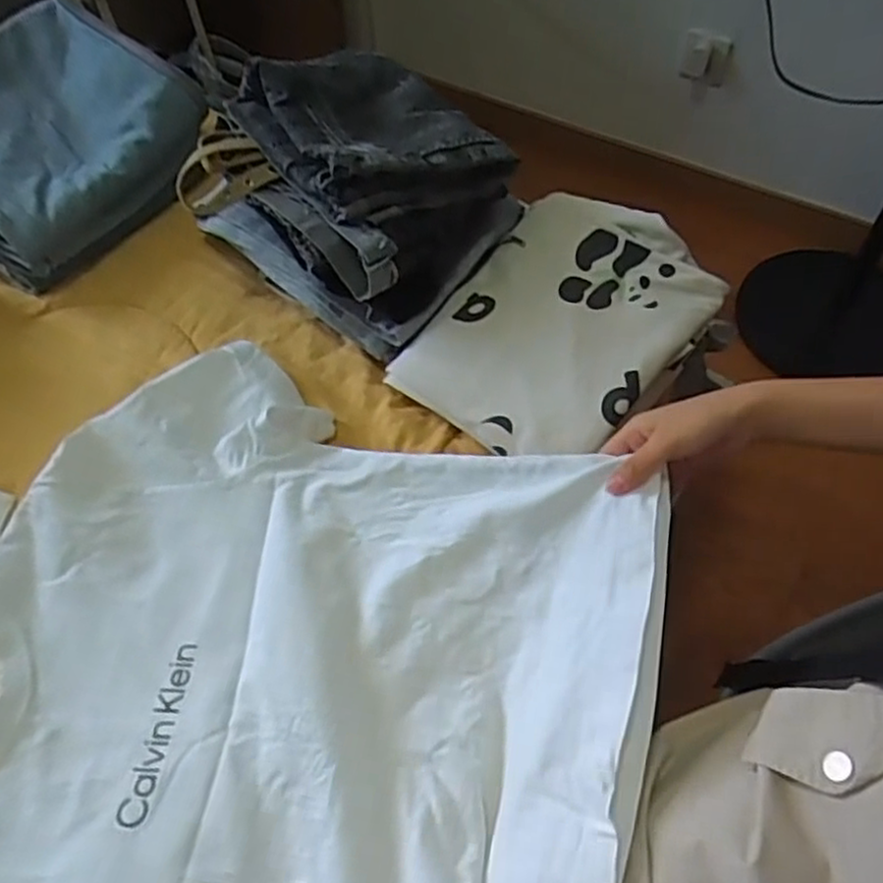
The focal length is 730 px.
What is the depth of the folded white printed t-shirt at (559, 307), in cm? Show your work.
Endpoints: (662, 217), (469, 437)
Actual span: about 26.4 cm
Span in pixels = sqrt((662 - 469)^2 + (437 - 217)^2) = 293 px
Distance from the camera = focal length * actual span / span in pixels = 730 * 26.4 / 293 = 65.8 cm
